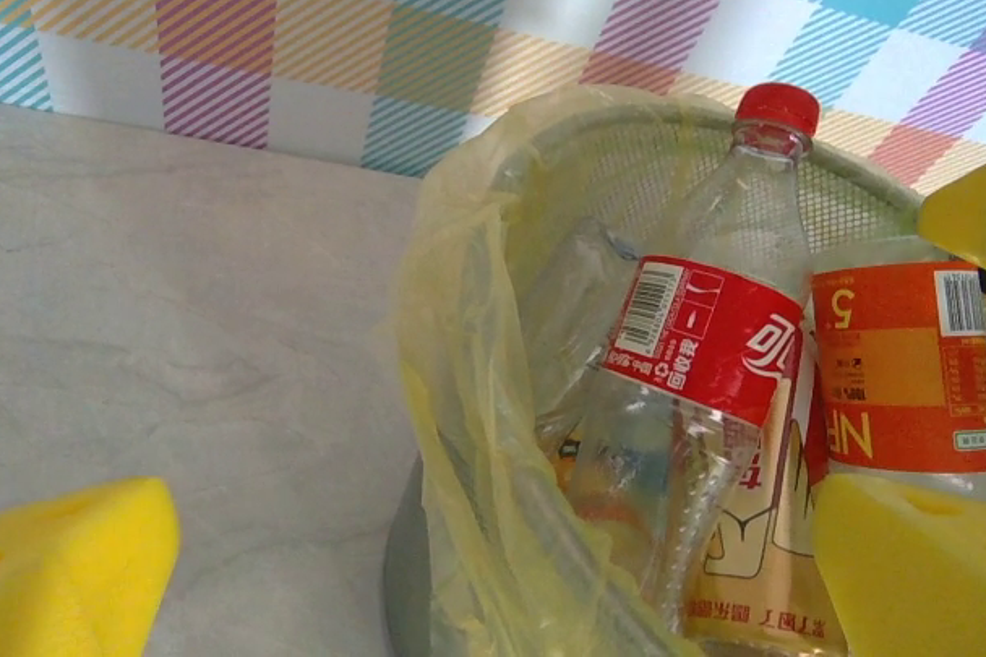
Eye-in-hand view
### Filling the blank in 'the orange-labelled bottle at (904, 382) is to the ___ of the red-capped bottle at (709, 349)', which word makes it false, left or right?
Left

### Suppose the orange-labelled bottle at (904, 382) were carried across to the other side of the gripper. Would the gripper then be to the right of it, as the camera sees it?
Yes

### Should someone who says the red-capped bottle at (709, 349) appears right of the gripper in the wrist camera view be corrected?
No

